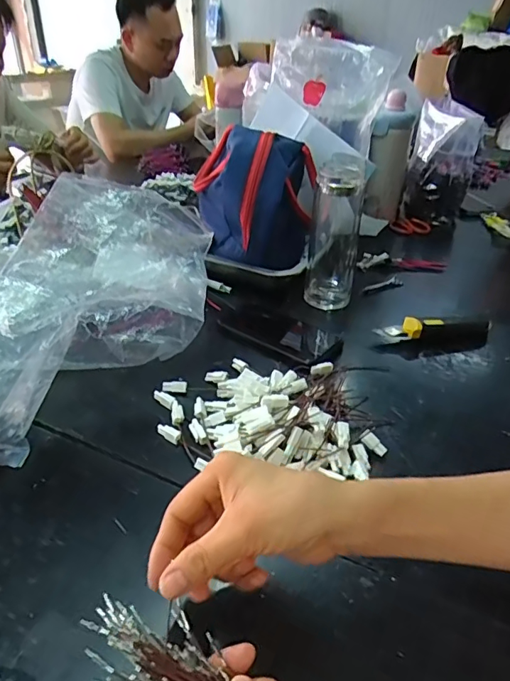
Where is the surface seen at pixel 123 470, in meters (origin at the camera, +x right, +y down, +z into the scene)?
(-0.114, 0.112, 0.423)

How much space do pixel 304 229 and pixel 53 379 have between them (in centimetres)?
42.5

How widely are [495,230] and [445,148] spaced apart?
0.204m

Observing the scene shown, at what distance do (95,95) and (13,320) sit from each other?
1312mm

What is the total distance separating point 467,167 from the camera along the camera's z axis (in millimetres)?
988

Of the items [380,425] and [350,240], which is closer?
[380,425]

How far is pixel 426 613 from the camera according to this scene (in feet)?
1.060

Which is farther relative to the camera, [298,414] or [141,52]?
[141,52]

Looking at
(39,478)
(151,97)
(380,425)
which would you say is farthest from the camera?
(151,97)

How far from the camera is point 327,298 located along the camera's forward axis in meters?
0.706

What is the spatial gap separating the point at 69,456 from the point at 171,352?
6.57 inches

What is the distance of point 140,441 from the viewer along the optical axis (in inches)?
17.78

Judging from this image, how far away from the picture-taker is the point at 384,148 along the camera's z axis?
962mm

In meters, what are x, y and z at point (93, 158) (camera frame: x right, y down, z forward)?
(-0.364, -0.409, 1.101)

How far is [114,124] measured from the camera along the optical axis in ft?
4.982

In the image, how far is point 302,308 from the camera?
68.7cm

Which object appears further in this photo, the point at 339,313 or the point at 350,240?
the point at 350,240

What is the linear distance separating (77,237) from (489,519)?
1.723 ft

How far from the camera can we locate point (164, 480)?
1.357 feet

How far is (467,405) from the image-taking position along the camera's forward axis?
0.518m

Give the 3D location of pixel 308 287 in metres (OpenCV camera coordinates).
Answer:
(0.078, -0.077, 0.711)

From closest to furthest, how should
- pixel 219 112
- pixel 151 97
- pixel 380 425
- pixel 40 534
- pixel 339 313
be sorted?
1. pixel 40 534
2. pixel 380 425
3. pixel 339 313
4. pixel 219 112
5. pixel 151 97

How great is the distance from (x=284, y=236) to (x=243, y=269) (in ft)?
0.303
